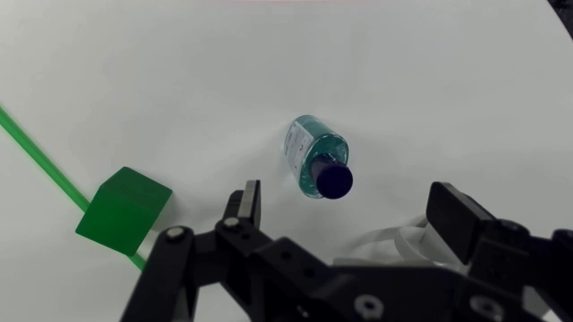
[INFO] the block at <130, 199> aperture needed: 5 centimeters
[INFO] sensor-to-bottle at <315, 146> distance: 21 centimeters
